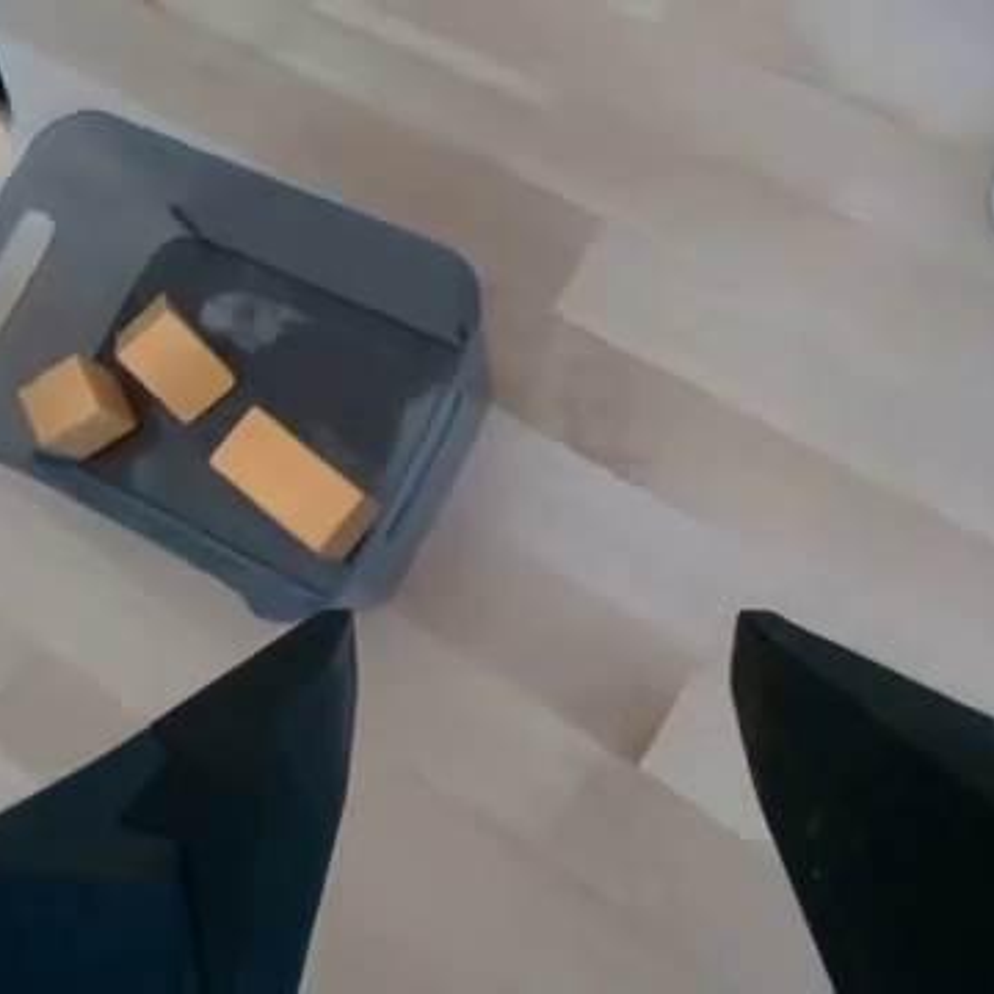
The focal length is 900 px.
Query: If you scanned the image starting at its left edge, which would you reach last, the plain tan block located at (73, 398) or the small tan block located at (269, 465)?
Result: the small tan block
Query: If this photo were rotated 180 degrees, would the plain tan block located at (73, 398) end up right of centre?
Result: yes
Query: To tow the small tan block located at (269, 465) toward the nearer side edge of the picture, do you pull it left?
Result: yes
